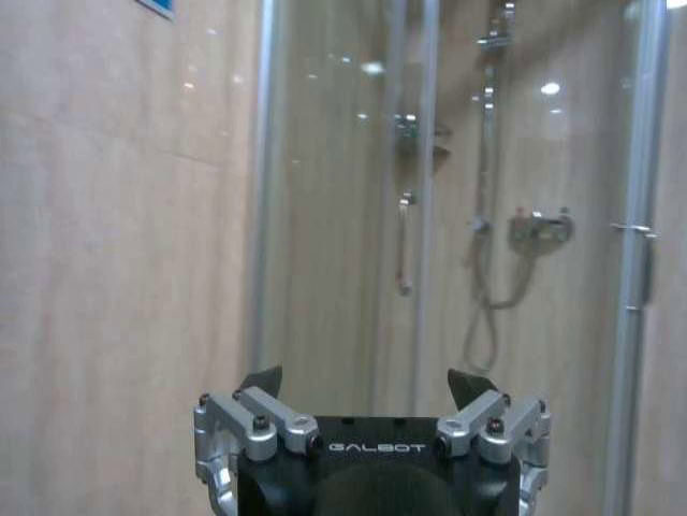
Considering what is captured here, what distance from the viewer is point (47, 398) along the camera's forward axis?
2.030 feet

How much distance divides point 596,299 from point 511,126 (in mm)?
373

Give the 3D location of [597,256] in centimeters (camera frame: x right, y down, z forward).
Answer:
(58.1, -0.8, 81.6)

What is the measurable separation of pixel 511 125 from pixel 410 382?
563 millimetres

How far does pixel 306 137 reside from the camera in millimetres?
891

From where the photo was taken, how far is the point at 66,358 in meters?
0.637

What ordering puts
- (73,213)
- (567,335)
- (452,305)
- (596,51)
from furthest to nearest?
(452,305), (567,335), (596,51), (73,213)

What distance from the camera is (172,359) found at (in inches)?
31.45

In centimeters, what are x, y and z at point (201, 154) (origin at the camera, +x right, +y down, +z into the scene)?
(-35.5, -19.2, 83.7)

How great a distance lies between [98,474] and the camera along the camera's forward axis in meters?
0.685

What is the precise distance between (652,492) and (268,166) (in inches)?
52.58

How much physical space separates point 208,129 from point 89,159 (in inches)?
10.32

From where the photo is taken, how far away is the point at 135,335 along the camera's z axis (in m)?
0.733

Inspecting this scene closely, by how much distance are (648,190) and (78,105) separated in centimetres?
120.8

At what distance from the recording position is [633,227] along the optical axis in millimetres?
798

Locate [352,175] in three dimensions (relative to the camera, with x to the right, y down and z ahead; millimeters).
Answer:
(8, -145, 793)

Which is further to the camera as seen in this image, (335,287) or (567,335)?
(567,335)

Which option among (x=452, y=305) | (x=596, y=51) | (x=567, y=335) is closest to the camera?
(x=596, y=51)

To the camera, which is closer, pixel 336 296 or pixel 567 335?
pixel 336 296

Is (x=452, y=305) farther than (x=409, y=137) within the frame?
Yes

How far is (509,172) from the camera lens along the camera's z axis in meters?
0.981

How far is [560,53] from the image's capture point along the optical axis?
0.825 m

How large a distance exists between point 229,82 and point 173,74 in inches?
5.76
